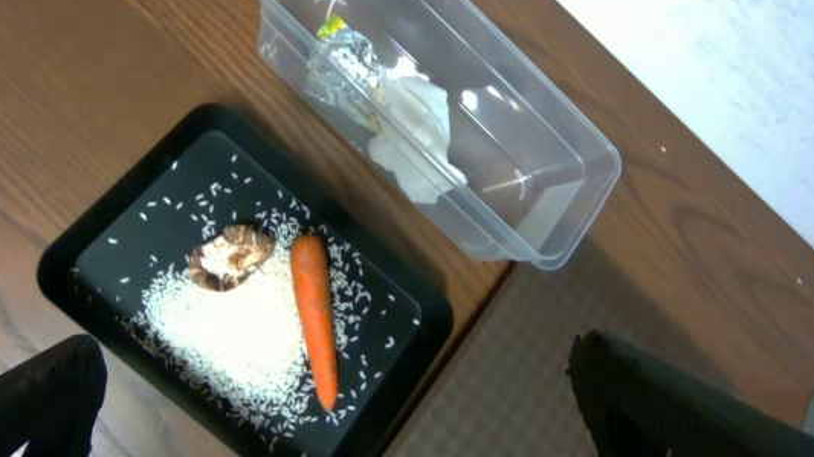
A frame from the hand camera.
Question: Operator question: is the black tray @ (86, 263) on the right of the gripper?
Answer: no

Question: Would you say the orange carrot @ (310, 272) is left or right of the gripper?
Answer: It's left for the orange carrot @ (310, 272).

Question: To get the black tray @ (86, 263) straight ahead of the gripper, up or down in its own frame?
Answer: In gripper coordinates, the vertical direction toward the black tray @ (86, 263) is down.

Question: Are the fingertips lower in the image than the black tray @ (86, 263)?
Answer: Yes.

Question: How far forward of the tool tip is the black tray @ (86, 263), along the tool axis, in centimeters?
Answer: Something like 23 centimeters.

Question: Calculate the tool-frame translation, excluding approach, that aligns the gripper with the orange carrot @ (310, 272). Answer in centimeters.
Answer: Shift 2 centimeters to the left and 16 centimeters down.

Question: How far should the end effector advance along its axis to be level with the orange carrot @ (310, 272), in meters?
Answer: 0.25 meters more.

